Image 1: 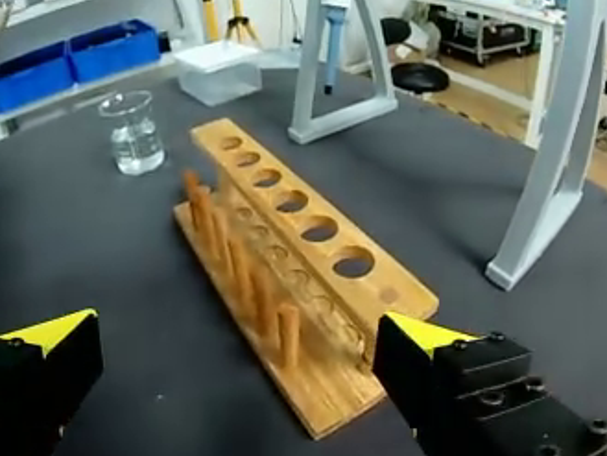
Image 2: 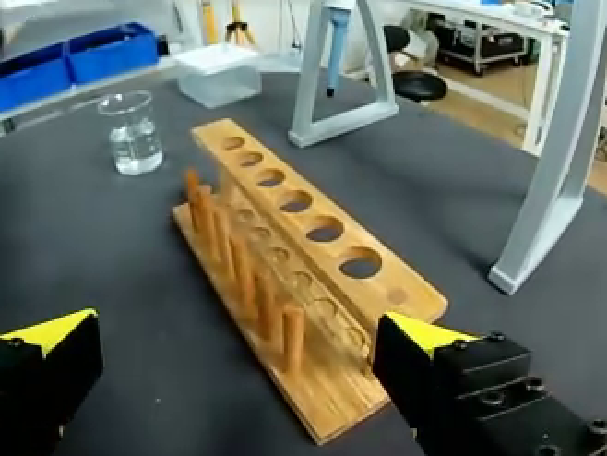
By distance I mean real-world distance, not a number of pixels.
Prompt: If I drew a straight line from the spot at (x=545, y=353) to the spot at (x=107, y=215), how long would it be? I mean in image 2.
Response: about 0.405 m

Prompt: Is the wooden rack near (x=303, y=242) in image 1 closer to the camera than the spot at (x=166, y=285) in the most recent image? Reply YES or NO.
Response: YES

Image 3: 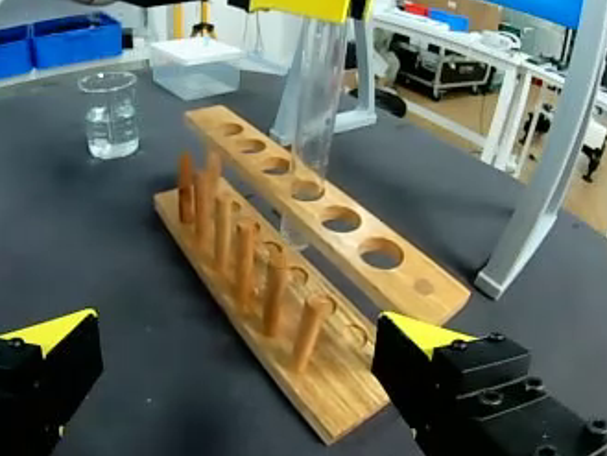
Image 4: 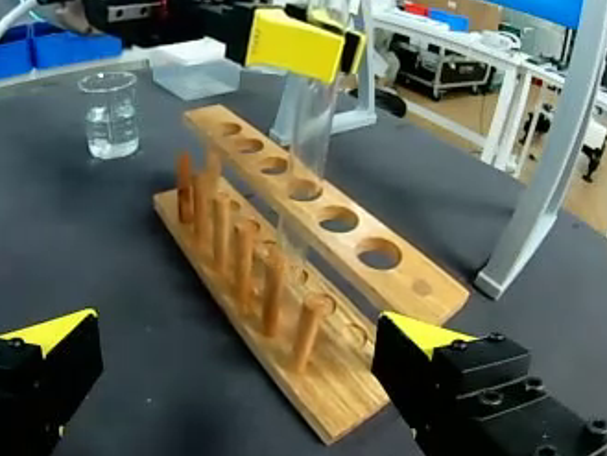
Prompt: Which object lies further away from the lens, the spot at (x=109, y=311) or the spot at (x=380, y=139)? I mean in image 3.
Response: the spot at (x=380, y=139)

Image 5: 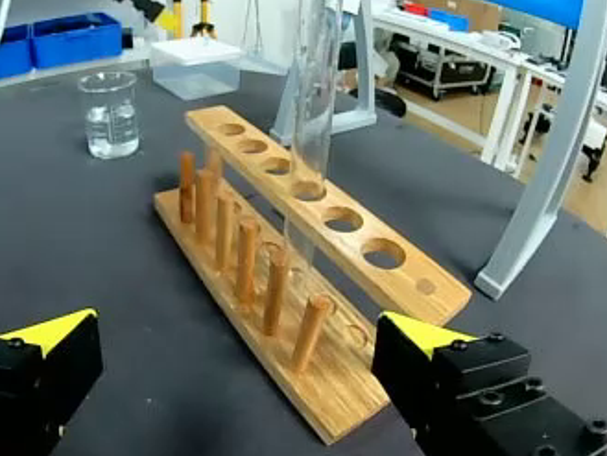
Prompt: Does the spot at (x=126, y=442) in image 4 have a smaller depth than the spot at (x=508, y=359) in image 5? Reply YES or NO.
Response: NO

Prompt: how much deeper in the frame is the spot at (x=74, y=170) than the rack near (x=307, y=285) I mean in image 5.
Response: about 0.104 m

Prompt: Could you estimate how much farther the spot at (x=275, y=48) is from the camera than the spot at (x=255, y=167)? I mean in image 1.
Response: about 0.427 m

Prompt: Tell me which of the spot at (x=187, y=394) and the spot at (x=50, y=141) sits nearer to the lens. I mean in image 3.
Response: the spot at (x=187, y=394)

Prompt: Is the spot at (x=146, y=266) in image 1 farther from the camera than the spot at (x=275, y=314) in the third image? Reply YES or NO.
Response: YES

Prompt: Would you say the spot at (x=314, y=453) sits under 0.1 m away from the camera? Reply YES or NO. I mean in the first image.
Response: NO

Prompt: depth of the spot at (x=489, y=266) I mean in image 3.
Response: about 0.285 m

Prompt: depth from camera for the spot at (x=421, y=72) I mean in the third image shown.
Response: about 3.115 m

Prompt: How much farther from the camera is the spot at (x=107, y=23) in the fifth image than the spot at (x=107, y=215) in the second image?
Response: 1.199 m

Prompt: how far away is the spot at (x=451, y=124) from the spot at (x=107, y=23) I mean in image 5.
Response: about 2.039 m

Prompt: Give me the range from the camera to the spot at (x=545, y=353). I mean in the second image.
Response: about 0.225 m

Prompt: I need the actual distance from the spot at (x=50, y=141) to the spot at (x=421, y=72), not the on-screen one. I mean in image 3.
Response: about 3.279 m

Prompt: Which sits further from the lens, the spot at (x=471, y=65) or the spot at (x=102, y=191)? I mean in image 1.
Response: the spot at (x=471, y=65)

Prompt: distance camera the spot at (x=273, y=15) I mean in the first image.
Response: about 2.374 m

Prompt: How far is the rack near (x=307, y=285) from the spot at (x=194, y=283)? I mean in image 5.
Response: about 0.080 m

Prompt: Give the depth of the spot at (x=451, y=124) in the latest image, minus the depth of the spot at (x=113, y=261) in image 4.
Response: 1.964 m

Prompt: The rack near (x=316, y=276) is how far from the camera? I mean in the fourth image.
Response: about 0.267 m

